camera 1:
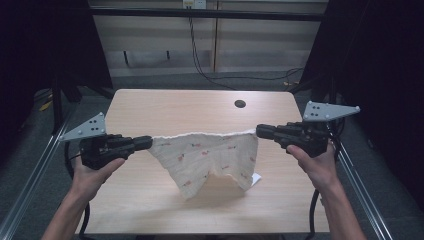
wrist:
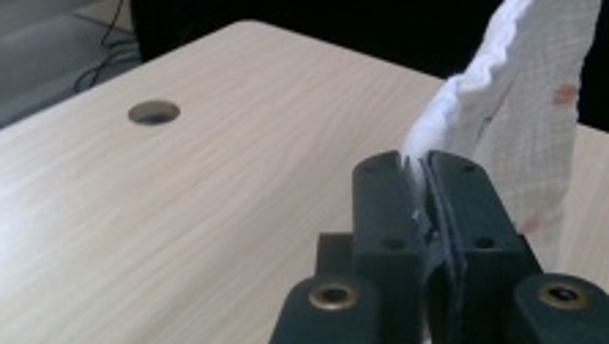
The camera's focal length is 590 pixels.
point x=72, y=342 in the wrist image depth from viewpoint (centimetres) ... 38
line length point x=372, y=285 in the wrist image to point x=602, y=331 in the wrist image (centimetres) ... 3
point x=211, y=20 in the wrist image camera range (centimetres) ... 139
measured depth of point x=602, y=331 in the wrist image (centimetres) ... 6
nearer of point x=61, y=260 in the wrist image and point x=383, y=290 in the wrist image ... point x=383, y=290 in the wrist image
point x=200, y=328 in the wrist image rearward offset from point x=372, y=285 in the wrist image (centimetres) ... 32
